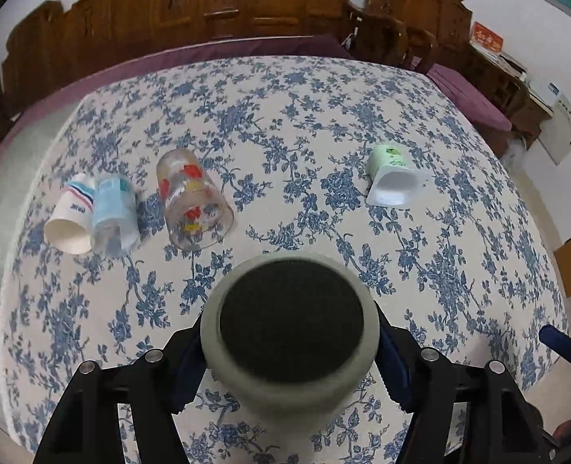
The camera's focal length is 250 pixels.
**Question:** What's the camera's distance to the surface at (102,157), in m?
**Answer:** Close to 0.321 m.

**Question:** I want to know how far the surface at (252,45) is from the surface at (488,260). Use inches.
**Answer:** The distance is about 42.3 in.

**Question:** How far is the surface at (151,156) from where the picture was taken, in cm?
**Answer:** It's roughly 31.9 cm from the lens.

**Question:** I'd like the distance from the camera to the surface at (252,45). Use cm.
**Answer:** 82.1 cm or so.

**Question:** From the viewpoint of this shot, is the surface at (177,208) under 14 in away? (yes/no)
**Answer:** yes

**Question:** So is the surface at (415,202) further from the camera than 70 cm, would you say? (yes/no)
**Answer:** no

